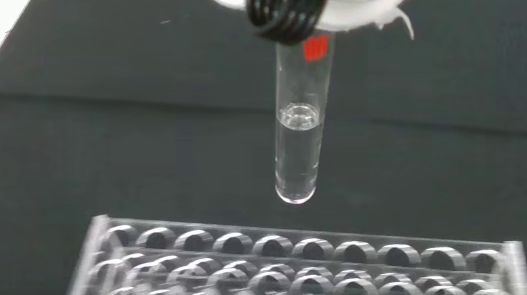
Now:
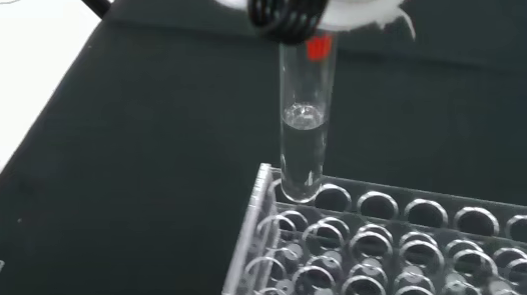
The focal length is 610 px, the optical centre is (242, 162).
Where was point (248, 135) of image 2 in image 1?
[105, 188]
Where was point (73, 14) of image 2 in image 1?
out of view
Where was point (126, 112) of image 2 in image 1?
out of view
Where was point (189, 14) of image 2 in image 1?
[52, 81]
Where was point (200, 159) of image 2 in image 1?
[60, 214]
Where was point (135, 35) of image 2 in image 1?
[1, 105]
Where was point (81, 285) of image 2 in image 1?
out of view
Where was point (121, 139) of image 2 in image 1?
out of view
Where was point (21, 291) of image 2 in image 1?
out of view
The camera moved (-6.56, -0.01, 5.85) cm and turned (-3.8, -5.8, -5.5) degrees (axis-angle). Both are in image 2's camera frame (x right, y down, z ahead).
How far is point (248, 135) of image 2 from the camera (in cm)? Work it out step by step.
Match in image 1: (105, 188)
Lens distortion: small
Corrected for the turn = (105, 188) rotated by (3.8, 5.8, 5.5) degrees = (169, 137)
Disparity in x = 169 − 248 = -79 px
Pixels from centre = 169 − 242 = -73 px
Depth = (focal length × move right − pixels from centre × move ahead) / disparity = (610 × (-6.56) − (-73) × 5.85) / (-79) = (-4001.6 − (-427.05)) / (-79) = -3574.55 / (-79) = 45.2 cm
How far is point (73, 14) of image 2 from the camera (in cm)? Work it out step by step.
Match in image 1: out of view, so can't triangulate
Depth by eye ≈ 186.1 cm
